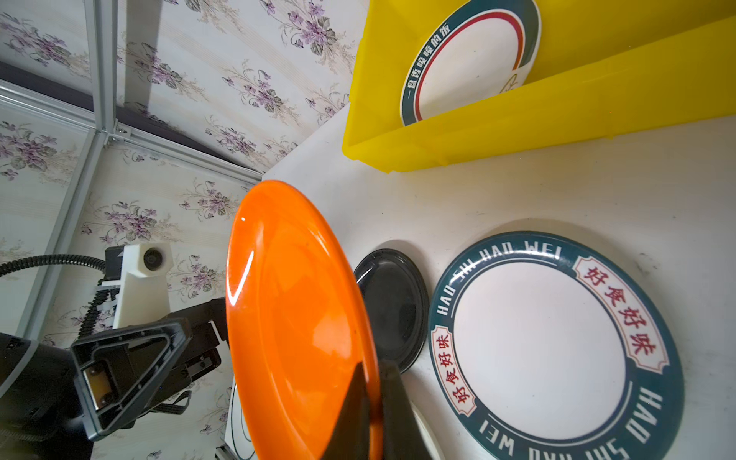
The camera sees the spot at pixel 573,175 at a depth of 229 millimeters.
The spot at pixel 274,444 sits 146 millimeters from the camera.
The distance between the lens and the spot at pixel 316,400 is 131 millimeters.
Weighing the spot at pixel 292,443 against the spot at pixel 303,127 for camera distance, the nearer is the spot at pixel 292,443.
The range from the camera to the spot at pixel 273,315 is 154 millimeters.
